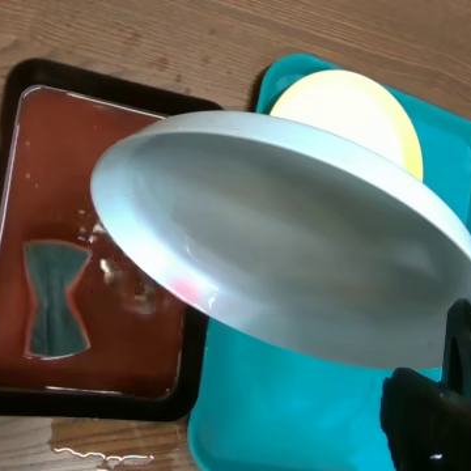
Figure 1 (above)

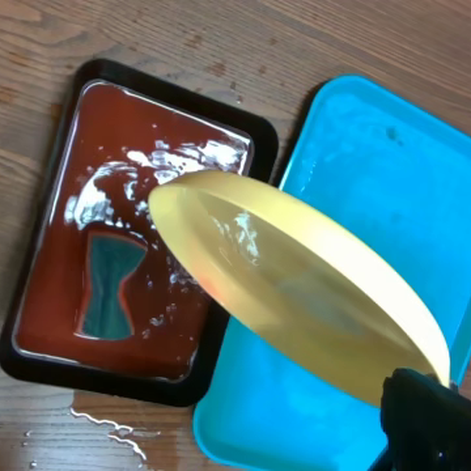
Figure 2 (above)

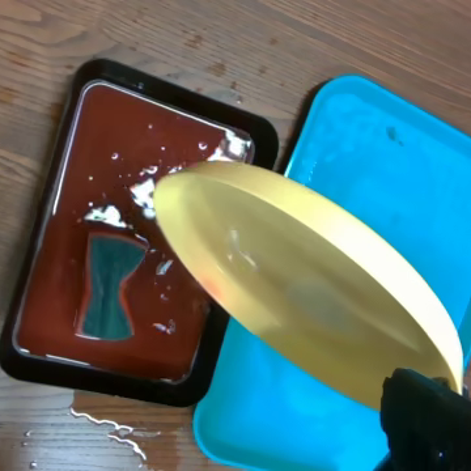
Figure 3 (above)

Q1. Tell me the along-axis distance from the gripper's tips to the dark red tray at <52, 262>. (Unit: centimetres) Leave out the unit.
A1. 25.6

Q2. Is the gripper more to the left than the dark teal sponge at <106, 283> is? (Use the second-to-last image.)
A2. no

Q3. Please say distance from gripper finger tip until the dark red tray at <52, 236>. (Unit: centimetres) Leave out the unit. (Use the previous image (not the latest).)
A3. 30.1

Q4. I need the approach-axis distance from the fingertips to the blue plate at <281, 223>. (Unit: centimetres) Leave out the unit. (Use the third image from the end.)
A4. 11.7

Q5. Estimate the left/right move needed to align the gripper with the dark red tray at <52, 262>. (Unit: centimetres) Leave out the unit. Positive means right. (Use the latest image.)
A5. -11.1

